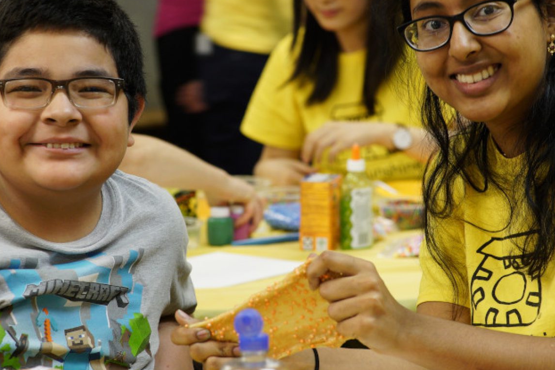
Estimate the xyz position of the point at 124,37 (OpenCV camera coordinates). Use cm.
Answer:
(-27, -26, 158)

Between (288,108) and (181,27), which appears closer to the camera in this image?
(288,108)

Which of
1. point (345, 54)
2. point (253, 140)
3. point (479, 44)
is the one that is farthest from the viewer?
point (253, 140)

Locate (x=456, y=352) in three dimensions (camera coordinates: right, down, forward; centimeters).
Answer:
(27, 25, 135)

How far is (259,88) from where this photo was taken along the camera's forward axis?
138 inches

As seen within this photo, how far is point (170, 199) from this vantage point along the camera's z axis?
177 centimetres

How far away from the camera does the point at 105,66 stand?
151 centimetres

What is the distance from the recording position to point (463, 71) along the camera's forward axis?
5.02ft

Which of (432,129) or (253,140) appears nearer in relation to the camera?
(432,129)

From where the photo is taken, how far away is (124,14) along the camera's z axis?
163 cm

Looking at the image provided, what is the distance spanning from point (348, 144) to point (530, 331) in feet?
4.98

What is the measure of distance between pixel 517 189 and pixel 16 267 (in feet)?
2.84

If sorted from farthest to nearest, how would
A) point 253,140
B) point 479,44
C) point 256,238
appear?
1. point 253,140
2. point 256,238
3. point 479,44

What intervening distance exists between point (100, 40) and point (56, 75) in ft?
0.37

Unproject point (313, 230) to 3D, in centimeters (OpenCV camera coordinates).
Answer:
(10, 12, 247)

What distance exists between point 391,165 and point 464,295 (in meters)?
1.45

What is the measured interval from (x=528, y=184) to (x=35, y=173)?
0.83m

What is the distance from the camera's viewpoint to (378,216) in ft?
8.98

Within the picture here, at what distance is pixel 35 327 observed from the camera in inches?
57.0

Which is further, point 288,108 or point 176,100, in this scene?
point 176,100

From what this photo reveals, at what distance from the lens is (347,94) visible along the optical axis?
130 inches

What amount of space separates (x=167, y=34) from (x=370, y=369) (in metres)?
3.06

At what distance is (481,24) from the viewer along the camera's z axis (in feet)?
4.87
